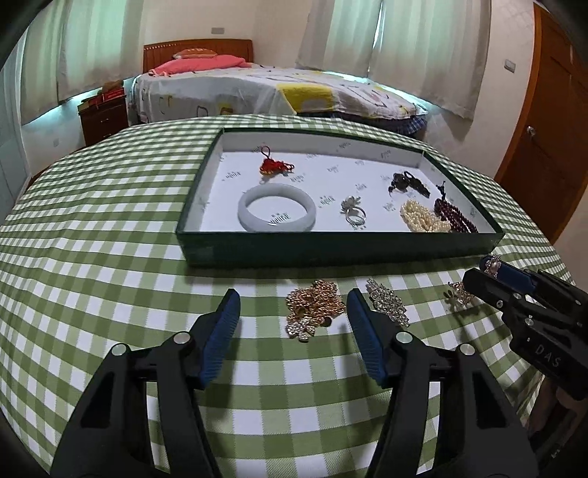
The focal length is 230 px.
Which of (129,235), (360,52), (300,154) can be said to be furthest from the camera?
(360,52)

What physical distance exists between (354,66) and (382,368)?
6.753ft

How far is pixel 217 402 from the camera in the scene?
0.294 feet

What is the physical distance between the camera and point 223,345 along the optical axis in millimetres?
85

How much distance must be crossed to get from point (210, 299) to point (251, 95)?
2.001 feet

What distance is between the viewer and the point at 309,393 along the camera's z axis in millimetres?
100

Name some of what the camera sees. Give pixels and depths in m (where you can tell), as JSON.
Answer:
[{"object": "green tray", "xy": [342, 250], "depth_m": 0.153}, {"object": "white bangle", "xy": [276, 213]}, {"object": "silver ring", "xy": [353, 211]}, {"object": "gold brooch", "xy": [314, 311], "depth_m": 0.135}, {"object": "silver rhinestone brooch", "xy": [388, 302], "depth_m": 0.142}, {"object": "red knot charm", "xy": [274, 164], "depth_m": 0.249}]

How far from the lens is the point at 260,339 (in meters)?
0.121

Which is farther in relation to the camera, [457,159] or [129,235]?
[457,159]

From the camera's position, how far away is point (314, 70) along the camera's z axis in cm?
172.3

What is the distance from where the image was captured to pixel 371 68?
142.1 cm

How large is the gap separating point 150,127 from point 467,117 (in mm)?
1808

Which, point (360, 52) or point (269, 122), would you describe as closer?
point (269, 122)

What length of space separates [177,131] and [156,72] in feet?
6.210

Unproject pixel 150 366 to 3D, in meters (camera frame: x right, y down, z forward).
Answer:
(-0.051, 0.046, 0.058)

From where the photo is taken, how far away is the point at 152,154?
0.926 ft

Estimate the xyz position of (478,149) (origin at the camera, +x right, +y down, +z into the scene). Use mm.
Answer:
(1366, -646, 1169)

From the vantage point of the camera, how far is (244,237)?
132mm
